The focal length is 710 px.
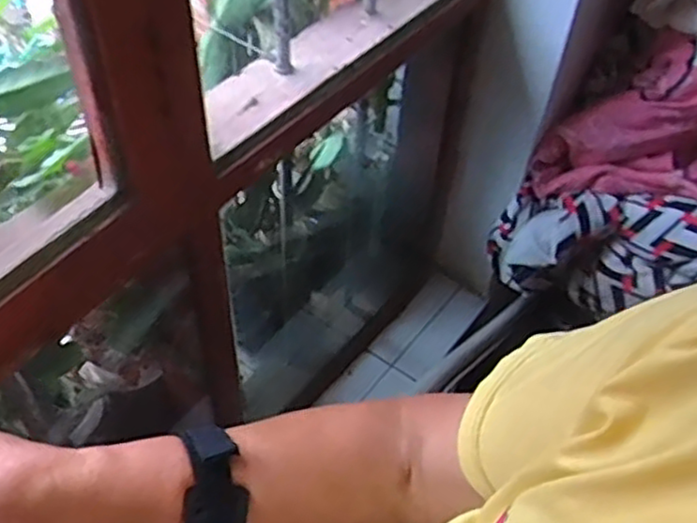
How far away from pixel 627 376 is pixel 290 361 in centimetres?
72.6

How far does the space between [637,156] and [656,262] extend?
0.131m

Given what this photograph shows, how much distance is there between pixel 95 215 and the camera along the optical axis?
17.81 inches

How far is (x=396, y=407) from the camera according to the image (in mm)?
445

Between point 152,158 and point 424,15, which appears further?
point 424,15

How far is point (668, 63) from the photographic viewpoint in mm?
825

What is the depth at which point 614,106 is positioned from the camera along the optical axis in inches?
32.75

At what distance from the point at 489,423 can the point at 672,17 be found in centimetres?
60.3

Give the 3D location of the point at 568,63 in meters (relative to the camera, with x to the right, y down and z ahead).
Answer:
(0.263, -0.236, 0.857)

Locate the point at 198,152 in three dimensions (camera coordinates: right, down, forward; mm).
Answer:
(-108, -78, 510)

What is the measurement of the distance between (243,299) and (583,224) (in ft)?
1.415

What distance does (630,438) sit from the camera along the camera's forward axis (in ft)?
0.859

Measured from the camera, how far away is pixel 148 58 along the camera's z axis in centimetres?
42.2

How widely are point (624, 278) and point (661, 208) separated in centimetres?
9.3

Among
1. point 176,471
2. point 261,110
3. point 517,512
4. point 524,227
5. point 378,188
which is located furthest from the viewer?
point 378,188

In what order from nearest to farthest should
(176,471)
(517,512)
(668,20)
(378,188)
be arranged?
(517,512) → (176,471) → (668,20) → (378,188)

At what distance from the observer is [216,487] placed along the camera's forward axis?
1.294 ft

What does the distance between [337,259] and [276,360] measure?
19.9cm

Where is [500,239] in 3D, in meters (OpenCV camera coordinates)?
(0.199, -0.028, 0.933)

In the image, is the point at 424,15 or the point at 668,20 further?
the point at 668,20

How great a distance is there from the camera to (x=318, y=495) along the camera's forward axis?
0.413m

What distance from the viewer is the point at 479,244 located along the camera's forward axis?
1060 mm

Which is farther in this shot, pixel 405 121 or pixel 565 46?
pixel 405 121
